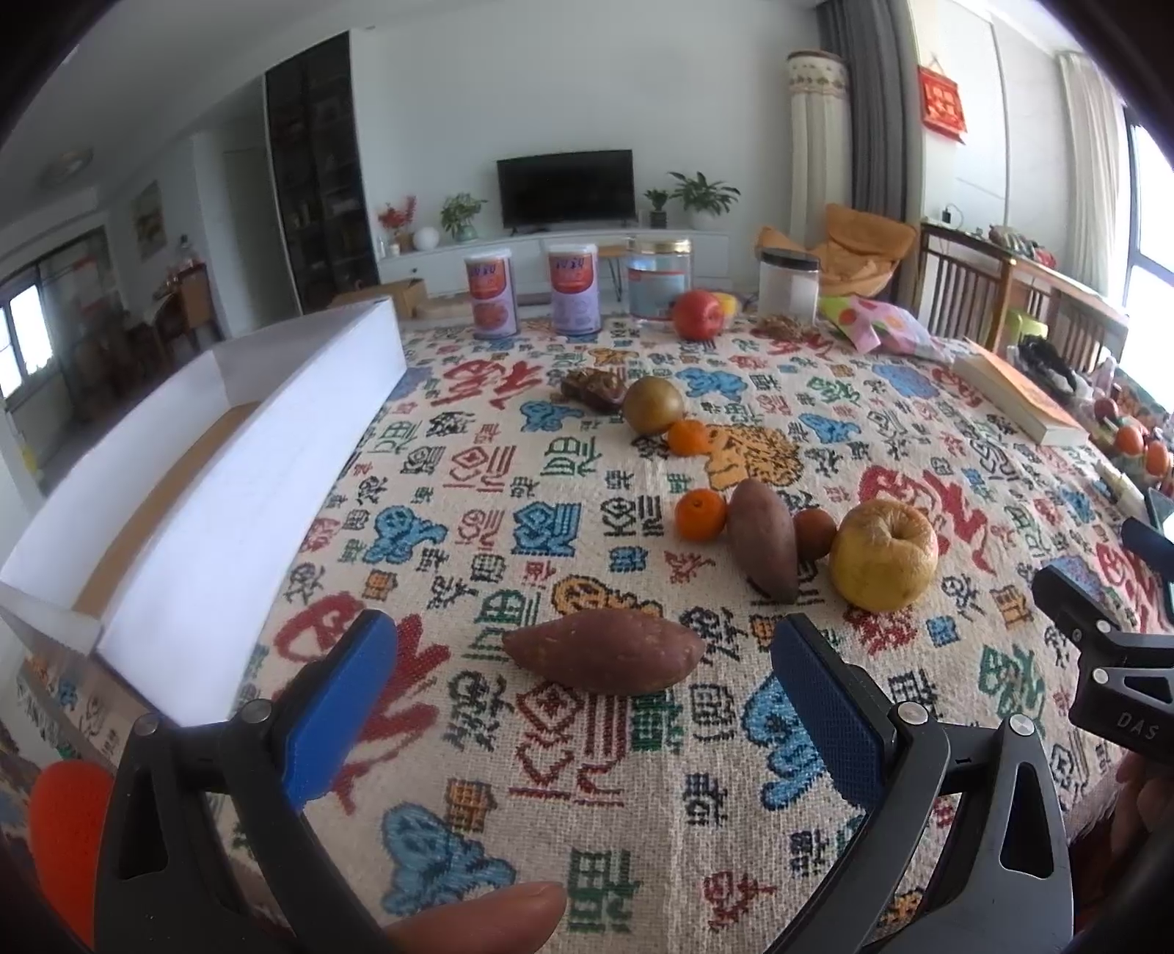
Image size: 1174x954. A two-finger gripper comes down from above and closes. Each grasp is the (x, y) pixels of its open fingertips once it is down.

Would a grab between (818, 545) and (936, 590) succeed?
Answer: Yes

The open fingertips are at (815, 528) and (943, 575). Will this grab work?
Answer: Yes

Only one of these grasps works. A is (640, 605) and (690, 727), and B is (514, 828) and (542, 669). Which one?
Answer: A

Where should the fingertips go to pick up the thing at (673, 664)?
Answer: [[619, 597], [625, 746]]

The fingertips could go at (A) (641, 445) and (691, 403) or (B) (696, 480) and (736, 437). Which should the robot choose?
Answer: A

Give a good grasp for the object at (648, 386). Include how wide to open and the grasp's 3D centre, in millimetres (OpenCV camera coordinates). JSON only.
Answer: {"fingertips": [[641, 435], [686, 411]], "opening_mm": 55, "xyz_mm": [66, -49, 351]}

